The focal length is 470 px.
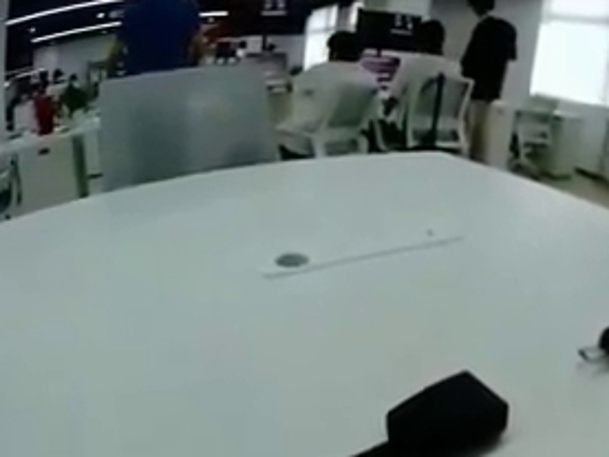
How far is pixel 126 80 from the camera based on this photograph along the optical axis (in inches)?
41.67

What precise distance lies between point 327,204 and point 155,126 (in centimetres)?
54.2

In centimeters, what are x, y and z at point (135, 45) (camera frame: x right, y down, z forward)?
(-97.2, -100.4, 231.5)

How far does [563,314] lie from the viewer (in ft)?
1.389

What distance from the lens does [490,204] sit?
797 mm

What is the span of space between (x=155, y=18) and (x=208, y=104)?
155.8 cm

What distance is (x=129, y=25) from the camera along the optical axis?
2276mm

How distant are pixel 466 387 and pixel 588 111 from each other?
14.221ft

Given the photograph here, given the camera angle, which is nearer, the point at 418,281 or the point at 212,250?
the point at 418,281

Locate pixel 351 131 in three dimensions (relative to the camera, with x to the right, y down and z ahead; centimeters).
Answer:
(24.5, -54.5, 259.3)

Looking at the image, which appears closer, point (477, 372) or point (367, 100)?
point (477, 372)

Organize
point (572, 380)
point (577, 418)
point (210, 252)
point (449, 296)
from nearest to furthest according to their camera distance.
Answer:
point (577, 418), point (572, 380), point (449, 296), point (210, 252)

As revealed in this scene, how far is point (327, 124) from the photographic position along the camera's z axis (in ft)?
8.188

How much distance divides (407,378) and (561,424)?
12.7cm

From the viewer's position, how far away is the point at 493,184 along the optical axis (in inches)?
36.59

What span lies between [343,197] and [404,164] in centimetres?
32.2

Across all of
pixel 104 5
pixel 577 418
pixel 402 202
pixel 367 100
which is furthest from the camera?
pixel 104 5

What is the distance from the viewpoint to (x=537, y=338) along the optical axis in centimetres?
38.6

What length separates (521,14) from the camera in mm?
4541

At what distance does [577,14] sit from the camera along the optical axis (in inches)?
152.36

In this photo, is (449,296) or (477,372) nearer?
(477,372)

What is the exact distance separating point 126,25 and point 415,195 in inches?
85.59

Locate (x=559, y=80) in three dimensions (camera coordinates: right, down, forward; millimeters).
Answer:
(2460, -1638, 4136)
